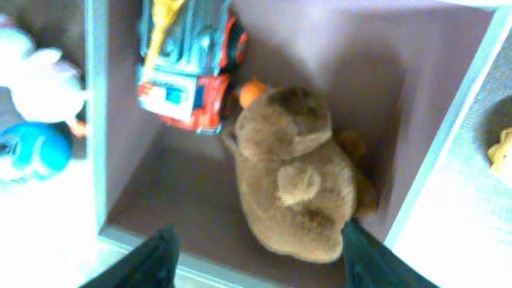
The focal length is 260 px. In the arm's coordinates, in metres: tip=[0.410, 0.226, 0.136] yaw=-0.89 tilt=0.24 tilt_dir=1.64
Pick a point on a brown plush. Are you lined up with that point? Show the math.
Brown plush: pixel (305, 188)
Spot straight below the gripper: (276, 167)
Error right in the picture ~ 0.018 m
Error up in the picture ~ -0.009 m
Picture right, in the arm's axes = (cos(yaw), sin(yaw)) = (cos(-0.89), sin(-0.89)) = (0.629, -0.777)
Picture up, in the arm's axes = (-sin(yaw), cos(yaw)) = (0.777, 0.629)
Move = error right * picture right + error up * picture up = 0.018 * (0.629, -0.777) + (-0.009) * (0.777, 0.629) = (0.004, -0.020) m
Target = tip + move = (0.410, 0.226) + (0.004, -0.020) = (0.414, 0.206) m
Length of the move = sqrt(0.004**2 + (-0.020)**2) = 0.02040 m
Lined up (within 0.02 m)? 0.02040 >= 0.02, so no
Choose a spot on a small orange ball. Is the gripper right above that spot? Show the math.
Small orange ball: pixel (253, 89)
Spot straight below the gripper: (276, 167)
Error right in the picture ~ -0.024 m
Error up in the picture ~ 0.044 m
Picture right, in the arm's axes = (cos(yaw), sin(yaw)) = (cos(-0.89), sin(-0.89)) = (0.629, -0.777)
Picture up, in the arm's axes = (-sin(yaw), cos(yaw)) = (0.777, 0.629)
Move = error right * picture right + error up * picture up = -0.024 * (0.629, -0.777) + 0.044 * (0.777, 0.629) = (0.019, 0.046) m
Target = tip + move = (0.410, 0.226) + (0.019, 0.046) = (0.429, 0.272) m
Length of the move = sqrt(0.019**2 + 0.046**2) = 0.050 m
Lined up (within 0.02 m)? 0.050 >= 0.02, so no
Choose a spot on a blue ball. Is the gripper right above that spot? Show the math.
Blue ball: pixel (34, 145)
Spot straight below the gripper: (276, 167)
Error right in the picture ~ -0.228 m
Error up in the picture ~ -0.010 m, ignoring height (the point only appears above the landing spot because of the viewpoint)
Picture right, in the arm's axes = (cos(yaw), sin(yaw)) = (cos(-0.89), sin(-0.89)) = (0.629, -0.777)
Picture up, in the arm's axes = (-sin(yaw), cos(yaw)) = (0.777, 0.629)
Move = error right * picture right + error up * picture up = -0.228 * (0.629, -0.777) + (-0.010) * (0.777, 0.629) = (-0.151, 0.171) m
Target = tip + move = (0.410, 0.226) + (-0.151, 0.171) = (0.259, 0.397) m
Length of the move = sqrt((-0.151)**2 + 0.171**2) = 0.228 m
Lined up (within 0.02 m)? 0.228 >= 0.02, so no
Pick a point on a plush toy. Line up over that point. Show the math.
Plush toy: pixel (40, 77)
Spot straight below the gripper: (276, 167)
Error right in the picture ~ -0.209 m
Error up in the picture ~ 0.051 m
Picture right, in the arm's axes = (cos(yaw), sin(yaw)) = (cos(-0.89), sin(-0.89)) = (0.629, -0.777)
Picture up, in the arm's axes = (-sin(yaw), cos(yaw)) = (0.777, 0.629)
Move = error right * picture right + error up * picture up = -0.209 * (0.629, -0.777) + 0.051 * (0.777, 0.629) = (-0.092, 0.194) m
Target = tip + move = (0.410, 0.226) + (-0.092, 0.194) = (0.318, 0.420) m
Length of the move = sqrt((-0.092)**2 + 0.194**2) = 0.215 m
Lined up already (within 0.02 m)? 0.215 >= 0.02, so no
